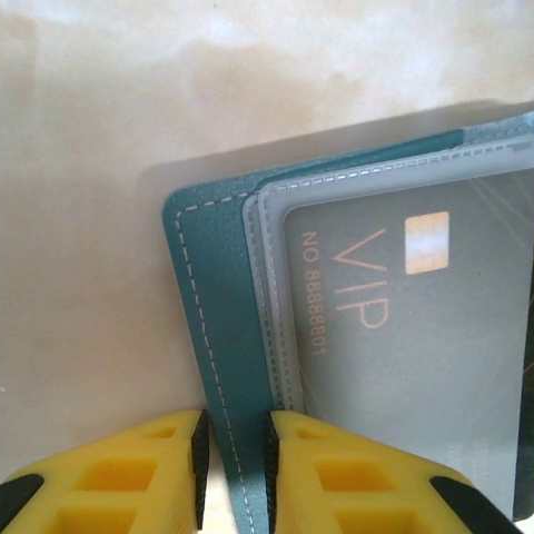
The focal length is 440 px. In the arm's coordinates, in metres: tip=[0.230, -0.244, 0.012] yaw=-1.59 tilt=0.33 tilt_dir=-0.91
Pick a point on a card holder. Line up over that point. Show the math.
Card holder: pixel (216, 334)
Going straight down, the gripper lands at: (236, 430)
Gap right in the image: about -0.004 m
Gap up in the image: about 0.023 m
Image right, in the arm's axes = (cos(yaw), sin(yaw)) = (cos(-1.59), sin(-1.59)) = (-0.019, -1.000)
Image up, in the arm's axes = (-sin(yaw), cos(yaw)) = (1.000, -0.019)
Move = gap right * image right + gap up * image up = -0.004 * (-0.019, -1.000) + 0.023 * (1.000, -0.019) = (0.023, 0.004) m
New position = tip + move = (0.230, -0.244) + (0.023, 0.004) = (0.253, -0.240) m
Length of the move = sqrt(0.023^2 + 0.004^2) = 0.023 m
Lined up to begin with (within 0.02 m)? 0.023 >= 0.02, so no
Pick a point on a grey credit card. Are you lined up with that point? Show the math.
Grey credit card: pixel (418, 334)
Going straight down, the gripper lands at: (236, 430)
Gap right in the image: about 0.037 m
Gap up in the image: about 0.022 m
Image right, in the arm's axes = (cos(yaw), sin(yaw)) = (cos(-1.59), sin(-1.59)) = (-0.019, -1.000)
Image up, in the arm's axes = (-sin(yaw), cos(yaw)) = (1.000, -0.019)
Move = gap right * image right + gap up * image up = 0.037 * (-0.019, -1.000) + 0.022 * (1.000, -0.019) = (0.021, -0.037) m
New position = tip + move = (0.230, -0.244) + (0.021, -0.037) = (0.251, -0.281) m
Length of the move = sqrt(0.021^2 + (-0.037)^2) = 0.043 m
Lined up (within 0.02 m)? 0.043 >= 0.02, so no
